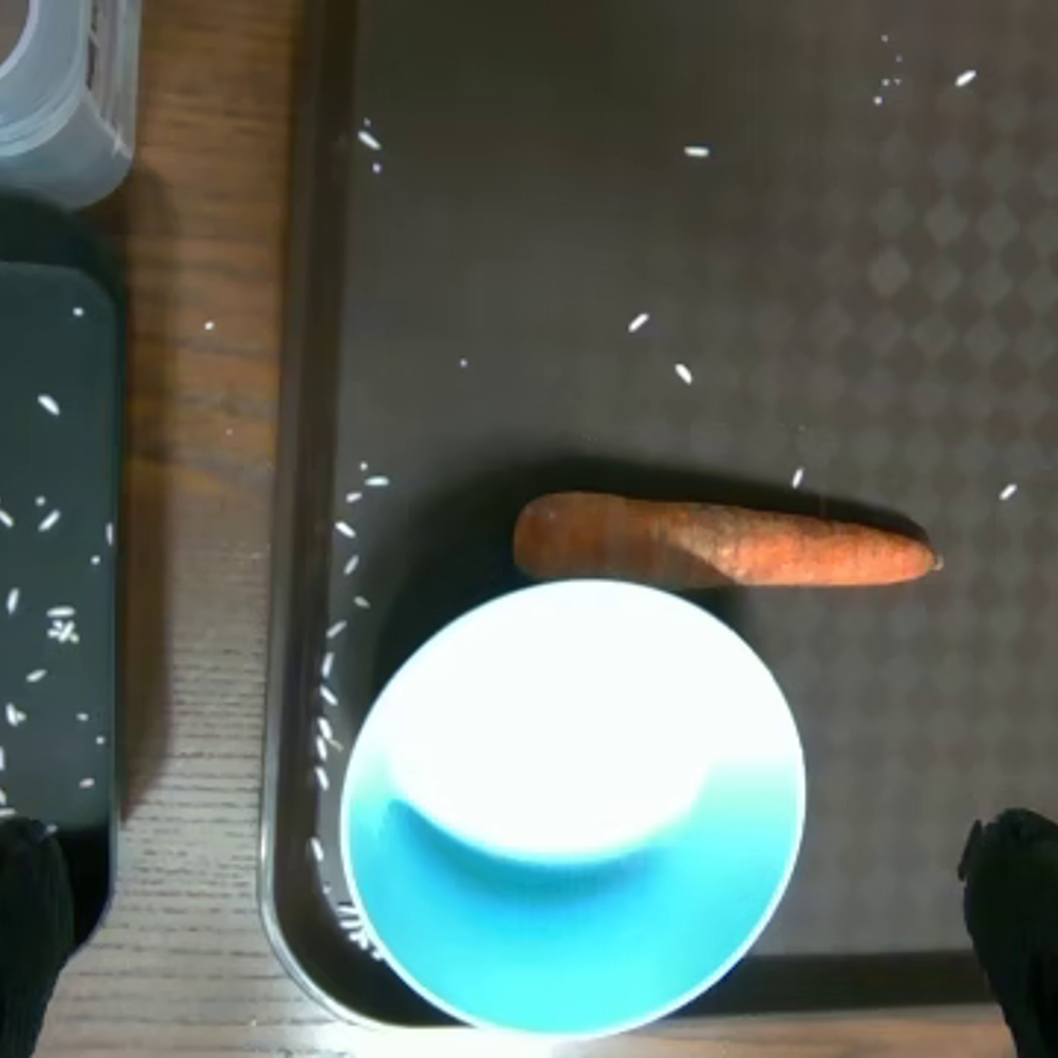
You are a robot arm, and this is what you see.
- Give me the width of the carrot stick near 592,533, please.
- Around 2.3 centimeters
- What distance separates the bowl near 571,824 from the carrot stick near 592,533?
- Around 8.7 centimeters
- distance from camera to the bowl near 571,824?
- Around 28.5 centimeters
